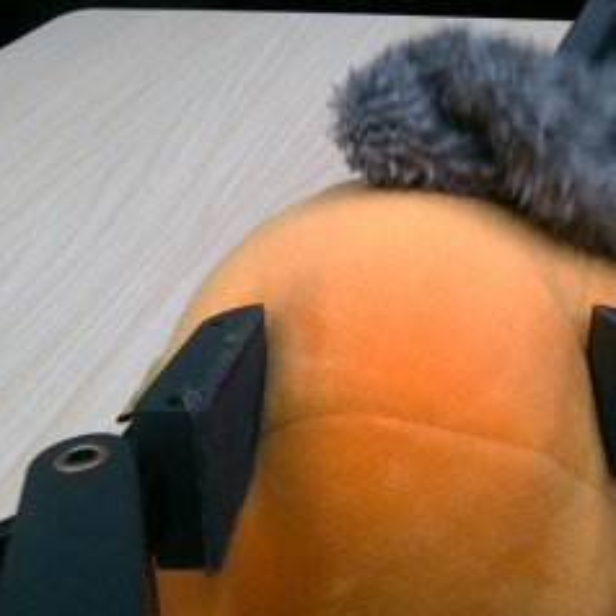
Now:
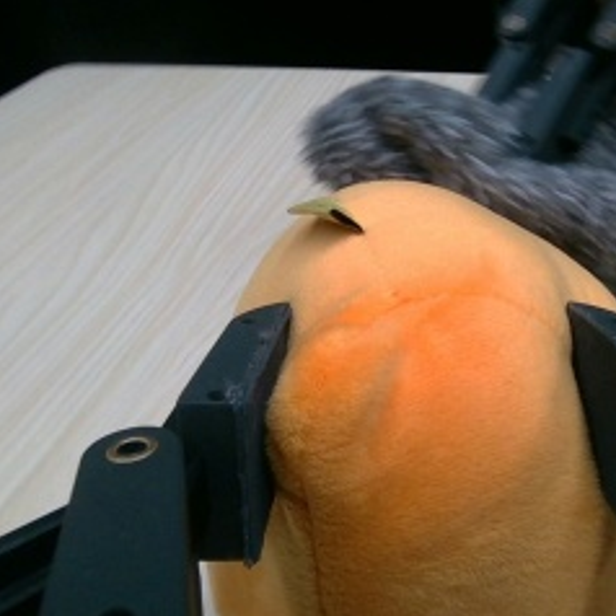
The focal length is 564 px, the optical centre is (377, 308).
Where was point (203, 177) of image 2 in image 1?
[226, 121]
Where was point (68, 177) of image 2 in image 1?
[85, 120]
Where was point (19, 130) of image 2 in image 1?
[33, 73]
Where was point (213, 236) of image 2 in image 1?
[239, 182]
